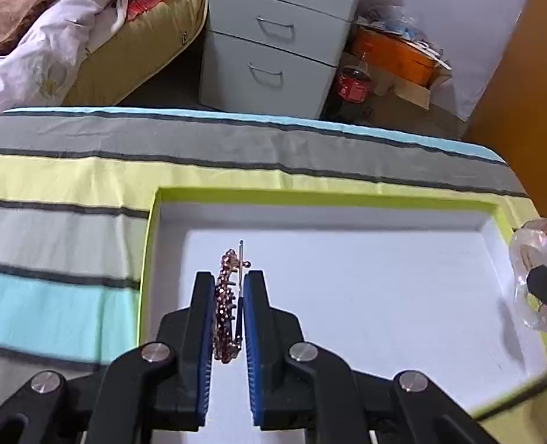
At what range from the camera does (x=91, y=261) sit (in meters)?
0.19

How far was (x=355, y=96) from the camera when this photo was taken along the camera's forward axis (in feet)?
3.38

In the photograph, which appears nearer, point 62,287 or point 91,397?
point 91,397

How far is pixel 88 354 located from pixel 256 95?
0.97 metres

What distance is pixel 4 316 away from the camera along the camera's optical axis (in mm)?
155

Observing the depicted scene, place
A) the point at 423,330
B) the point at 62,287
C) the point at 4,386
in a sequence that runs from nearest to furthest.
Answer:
the point at 4,386, the point at 62,287, the point at 423,330

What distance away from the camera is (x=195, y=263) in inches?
8.16

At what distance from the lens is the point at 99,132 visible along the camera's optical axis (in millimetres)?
254

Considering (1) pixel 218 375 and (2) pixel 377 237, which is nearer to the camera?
(1) pixel 218 375

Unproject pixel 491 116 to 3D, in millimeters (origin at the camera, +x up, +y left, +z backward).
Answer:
(358, -815, -1098)

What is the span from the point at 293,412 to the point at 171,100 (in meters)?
1.09

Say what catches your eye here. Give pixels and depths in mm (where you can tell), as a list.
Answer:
- table (28,208): 199 mm
- thin rose-coloured beaded hair clip (226,313)
- grey nightstand (285,22): 822 mm

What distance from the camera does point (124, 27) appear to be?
2.006 feet

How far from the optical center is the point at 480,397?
19.4 centimetres

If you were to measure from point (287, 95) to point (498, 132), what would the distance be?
2.433ft

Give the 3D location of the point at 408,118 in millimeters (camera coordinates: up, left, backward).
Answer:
(346, -475, -1148)

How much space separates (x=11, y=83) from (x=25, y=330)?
14.87 inches

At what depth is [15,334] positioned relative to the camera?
152 mm
